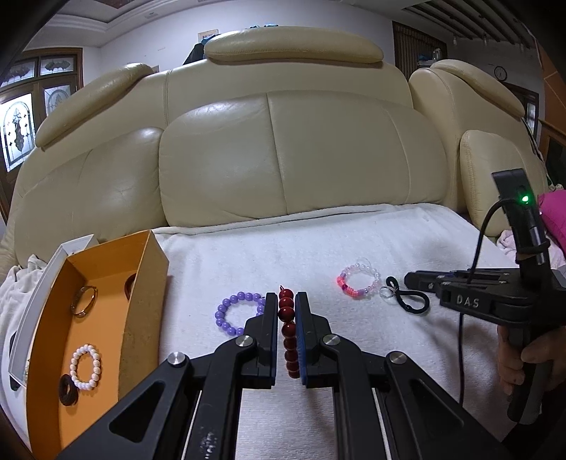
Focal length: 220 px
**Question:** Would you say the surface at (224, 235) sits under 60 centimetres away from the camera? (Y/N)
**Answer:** Y

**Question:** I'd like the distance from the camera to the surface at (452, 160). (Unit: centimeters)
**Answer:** Around 44.6 centimetres

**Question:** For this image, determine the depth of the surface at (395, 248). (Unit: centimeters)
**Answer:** Around 29.6 centimetres

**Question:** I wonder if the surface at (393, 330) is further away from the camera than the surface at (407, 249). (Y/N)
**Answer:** N

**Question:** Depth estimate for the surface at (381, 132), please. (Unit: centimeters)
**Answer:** Around 37.7 centimetres

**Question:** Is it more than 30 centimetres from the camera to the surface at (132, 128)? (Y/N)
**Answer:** Y

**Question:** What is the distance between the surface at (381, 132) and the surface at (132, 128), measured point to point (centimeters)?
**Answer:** Around 60.7 centimetres

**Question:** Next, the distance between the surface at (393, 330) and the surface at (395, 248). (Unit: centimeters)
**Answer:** Around 14.4 centimetres

